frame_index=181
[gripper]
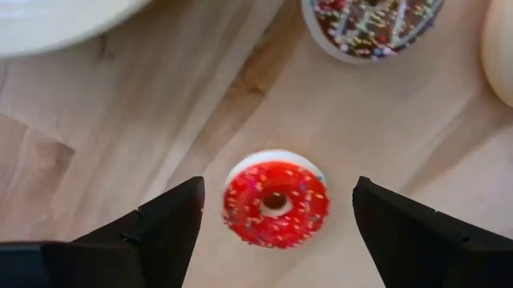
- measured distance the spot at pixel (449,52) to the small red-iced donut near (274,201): 10.3 cm
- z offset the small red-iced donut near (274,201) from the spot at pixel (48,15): 3.4 cm
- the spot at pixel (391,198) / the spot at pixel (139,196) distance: 12.4 cm
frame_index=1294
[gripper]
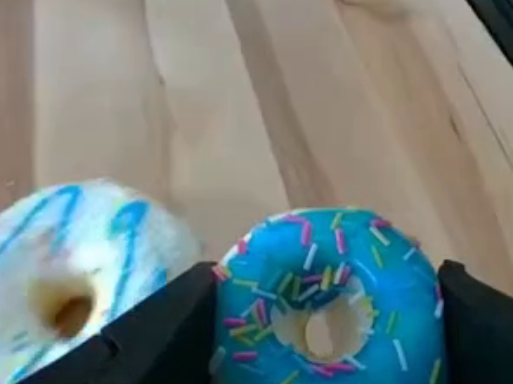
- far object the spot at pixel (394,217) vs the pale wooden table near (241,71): the pale wooden table near (241,71)
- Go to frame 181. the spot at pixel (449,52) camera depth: 11.5 cm
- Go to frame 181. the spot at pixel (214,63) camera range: 11.5 cm
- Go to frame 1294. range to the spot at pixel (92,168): 22.2 cm
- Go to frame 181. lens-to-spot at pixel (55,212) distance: 14.3 cm
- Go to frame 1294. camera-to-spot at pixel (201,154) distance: 21.6 cm
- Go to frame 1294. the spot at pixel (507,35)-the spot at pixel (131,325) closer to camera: the spot at pixel (131,325)
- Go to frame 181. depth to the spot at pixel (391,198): 8.6 cm
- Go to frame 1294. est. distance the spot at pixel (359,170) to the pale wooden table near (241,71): 7.2 cm
